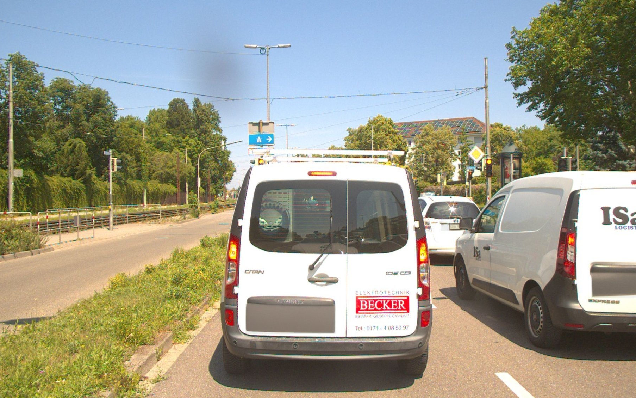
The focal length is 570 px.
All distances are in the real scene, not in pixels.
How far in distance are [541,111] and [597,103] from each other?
4178 millimetres

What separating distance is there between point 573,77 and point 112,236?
98.6 feet

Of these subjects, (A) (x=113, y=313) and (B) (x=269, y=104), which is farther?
(B) (x=269, y=104)

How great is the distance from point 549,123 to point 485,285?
41775 millimetres

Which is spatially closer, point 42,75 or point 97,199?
point 42,75

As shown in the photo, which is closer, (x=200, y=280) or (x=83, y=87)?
(x=200, y=280)

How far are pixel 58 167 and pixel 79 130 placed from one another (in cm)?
915

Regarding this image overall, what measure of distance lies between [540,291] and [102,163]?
68.8m

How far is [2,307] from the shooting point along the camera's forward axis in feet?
26.2

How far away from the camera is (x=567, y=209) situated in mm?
5580

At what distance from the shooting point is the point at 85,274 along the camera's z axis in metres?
11.5

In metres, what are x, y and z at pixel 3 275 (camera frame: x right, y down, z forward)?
(-6.33, 1.47, 11.54)

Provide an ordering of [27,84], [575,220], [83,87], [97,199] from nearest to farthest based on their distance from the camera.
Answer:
[575,220]
[27,84]
[97,199]
[83,87]

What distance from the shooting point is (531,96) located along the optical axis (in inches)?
1650

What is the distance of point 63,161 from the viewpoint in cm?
5453

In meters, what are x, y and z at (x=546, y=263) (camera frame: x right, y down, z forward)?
(2.34, 0.63, 5.81)

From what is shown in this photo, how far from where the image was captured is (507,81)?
40842 mm

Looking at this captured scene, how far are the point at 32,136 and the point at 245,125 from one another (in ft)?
92.1

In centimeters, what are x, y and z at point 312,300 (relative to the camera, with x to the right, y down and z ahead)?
(-5, 74, 436)

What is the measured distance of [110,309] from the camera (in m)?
6.74

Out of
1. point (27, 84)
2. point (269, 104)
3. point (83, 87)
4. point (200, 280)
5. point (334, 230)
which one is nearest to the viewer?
point (334, 230)

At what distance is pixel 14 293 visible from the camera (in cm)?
923

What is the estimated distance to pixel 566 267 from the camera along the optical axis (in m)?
5.41
